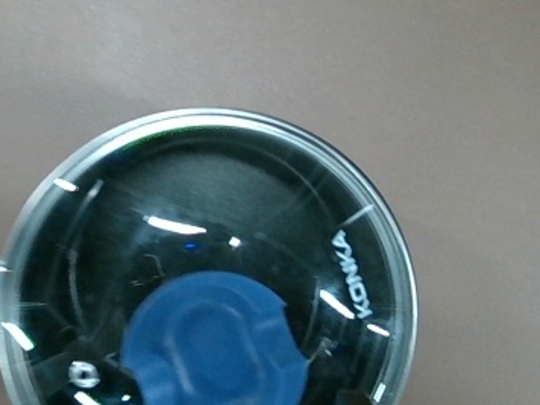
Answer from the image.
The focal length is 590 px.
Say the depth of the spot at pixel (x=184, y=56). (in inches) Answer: About 12.4in
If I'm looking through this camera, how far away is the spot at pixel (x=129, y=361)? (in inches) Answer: About 7.6in
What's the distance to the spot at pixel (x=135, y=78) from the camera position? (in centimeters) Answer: About 31.2cm
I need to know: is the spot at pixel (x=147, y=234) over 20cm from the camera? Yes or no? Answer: Yes
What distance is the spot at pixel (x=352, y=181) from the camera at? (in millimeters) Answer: About 244mm
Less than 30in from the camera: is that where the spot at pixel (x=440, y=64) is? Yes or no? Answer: Yes
